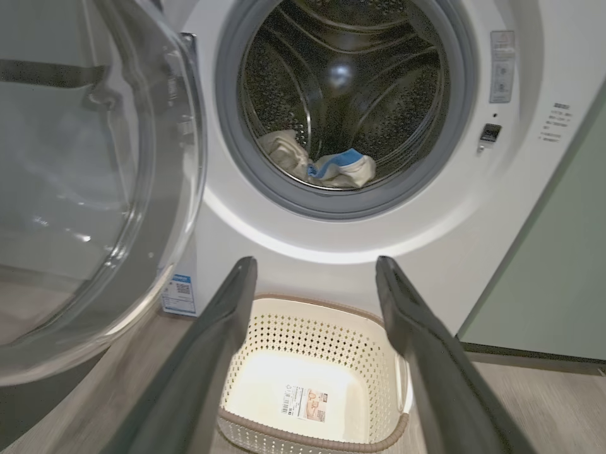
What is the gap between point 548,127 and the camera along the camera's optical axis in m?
0.351

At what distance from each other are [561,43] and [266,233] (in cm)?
45.3

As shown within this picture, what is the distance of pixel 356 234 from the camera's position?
0.504m

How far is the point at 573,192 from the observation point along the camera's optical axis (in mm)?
396

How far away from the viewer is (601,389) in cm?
63.6

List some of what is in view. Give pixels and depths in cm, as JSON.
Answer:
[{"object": "basket", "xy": [319, 308], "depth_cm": 56.5}]

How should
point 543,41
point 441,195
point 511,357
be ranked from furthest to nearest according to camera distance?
point 511,357 → point 441,195 → point 543,41

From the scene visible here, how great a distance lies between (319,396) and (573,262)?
481 mm

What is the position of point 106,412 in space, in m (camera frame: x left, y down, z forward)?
(0.333, 0.317, 0.535)

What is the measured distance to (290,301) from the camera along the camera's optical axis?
567mm

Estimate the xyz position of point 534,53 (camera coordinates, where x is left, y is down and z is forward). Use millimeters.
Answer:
(-254, -191, 316)

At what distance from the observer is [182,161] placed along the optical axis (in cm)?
29.7

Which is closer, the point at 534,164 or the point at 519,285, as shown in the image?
the point at 534,164

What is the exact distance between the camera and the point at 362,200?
1.573 feet

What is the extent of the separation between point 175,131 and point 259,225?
0.250 metres

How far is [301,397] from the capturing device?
562 millimetres

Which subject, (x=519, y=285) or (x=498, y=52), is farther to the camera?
(x=519, y=285)

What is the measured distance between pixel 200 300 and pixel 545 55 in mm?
651
